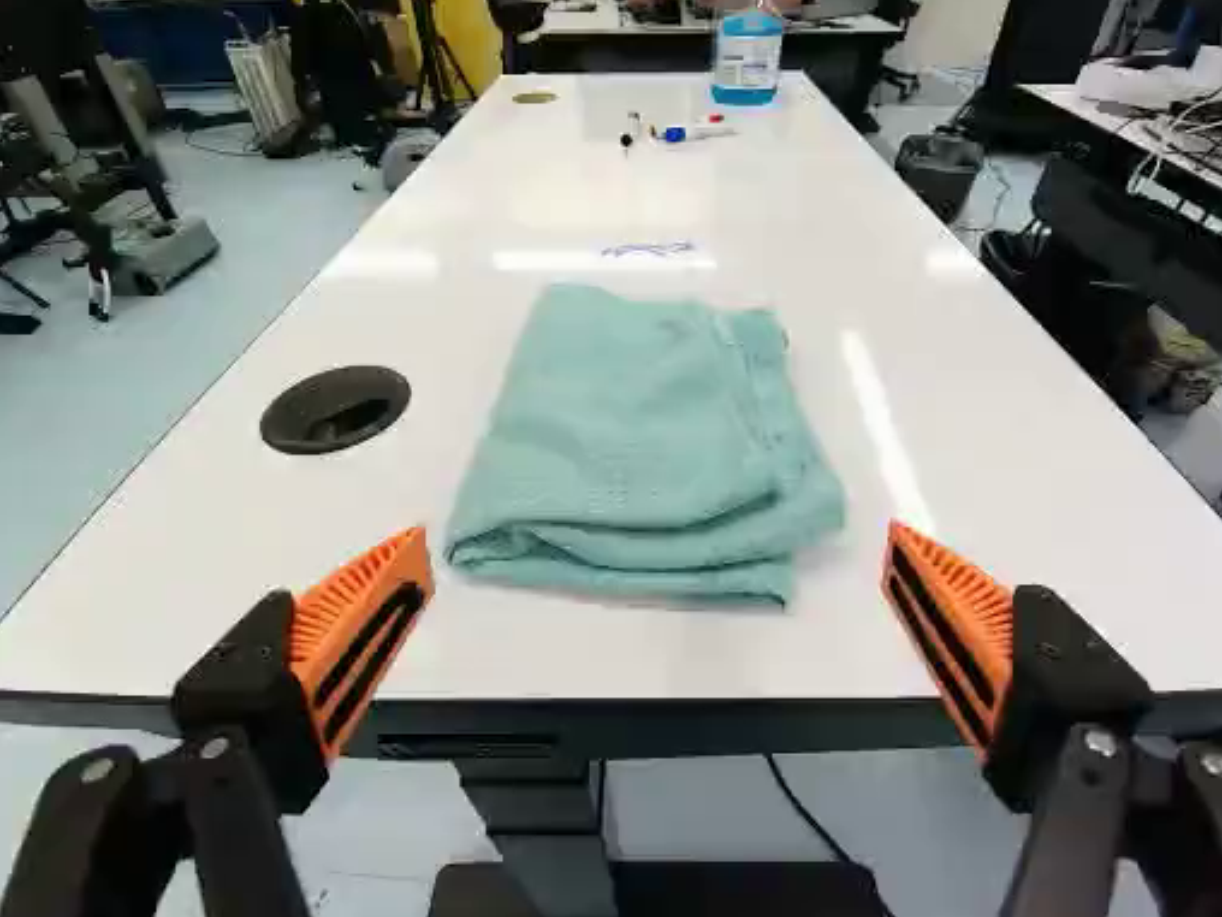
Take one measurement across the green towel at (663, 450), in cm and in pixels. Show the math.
Real size ≈ 17.5 cm
Opposite edges: (488, 426), (834, 474)
Size in pixels = √((834 − 488)² + (474 − 426)²) = 349 px
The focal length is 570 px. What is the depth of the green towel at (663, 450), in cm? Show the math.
Distance = focal length × real size ÷ size in pixels = 570 × 17.5 ÷ 349 = 28.6 cm
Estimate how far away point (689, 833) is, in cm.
82.7
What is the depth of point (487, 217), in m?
0.541
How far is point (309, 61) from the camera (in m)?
2.941
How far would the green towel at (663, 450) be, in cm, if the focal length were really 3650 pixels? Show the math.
Distance = focal length × real size ÷ size in pixels = 3650 × 17.5 ÷ 349 = 183.0 cm
